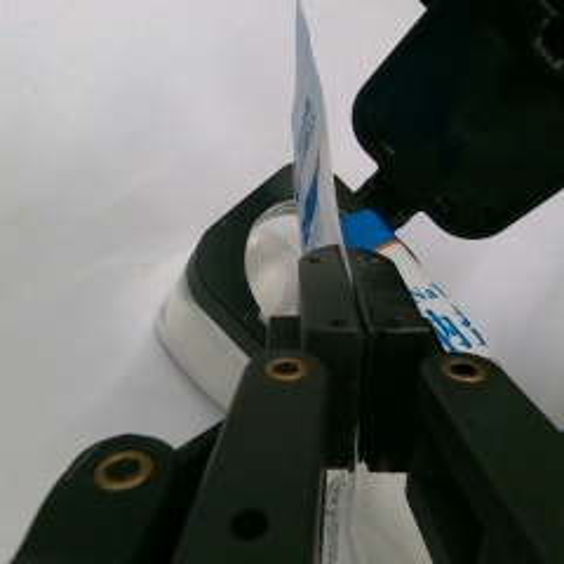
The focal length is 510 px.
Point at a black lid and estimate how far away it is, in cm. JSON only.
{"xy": [494, 106], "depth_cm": 16.7}
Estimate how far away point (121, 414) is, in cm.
21.1
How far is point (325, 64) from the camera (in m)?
0.338
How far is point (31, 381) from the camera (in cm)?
20.2
